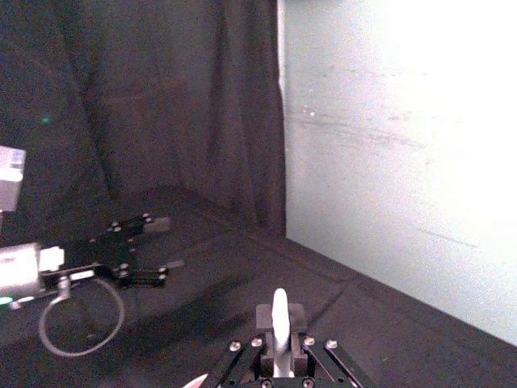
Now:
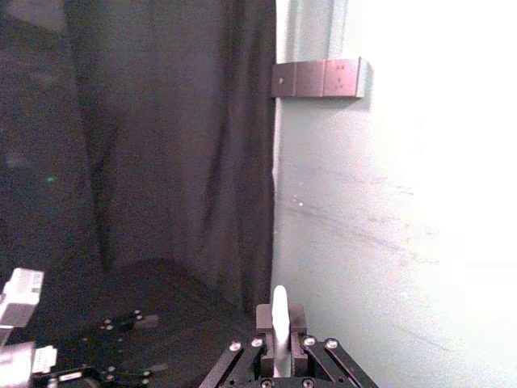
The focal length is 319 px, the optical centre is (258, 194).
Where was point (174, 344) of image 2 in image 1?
[189, 255]
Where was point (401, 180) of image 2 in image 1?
[427, 65]
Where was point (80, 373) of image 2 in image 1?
[91, 272]
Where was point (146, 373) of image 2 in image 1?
[162, 270]
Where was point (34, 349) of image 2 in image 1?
[38, 249]
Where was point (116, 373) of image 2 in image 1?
[130, 269]
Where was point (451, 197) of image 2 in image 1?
[486, 76]
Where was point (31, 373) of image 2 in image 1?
[39, 272]
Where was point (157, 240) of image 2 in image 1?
[163, 164]
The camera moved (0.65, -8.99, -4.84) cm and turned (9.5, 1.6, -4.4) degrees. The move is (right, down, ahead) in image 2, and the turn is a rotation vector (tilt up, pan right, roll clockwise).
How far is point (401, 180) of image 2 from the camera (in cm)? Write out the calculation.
Same point in image 1: (427, 65)
Lens distortion: small
Corrected for the turn = (427, 65) rotated by (-9.5, -1.6, 4.4) degrees = (415, 136)
Disparity in y = 136 − 180 = -44 px
Pixels from centre = 136 − 194 = -58 px
Depth = (focal length × move down − pixels from centre × move ahead) ÷ disparity = (319 × (-8.99) − (-58) × (-4.84)) ÷ (-44) = (-2867.81 − 280.72) ÷ (-44) = -3148.53 ÷ (-44) = 71.6 cm
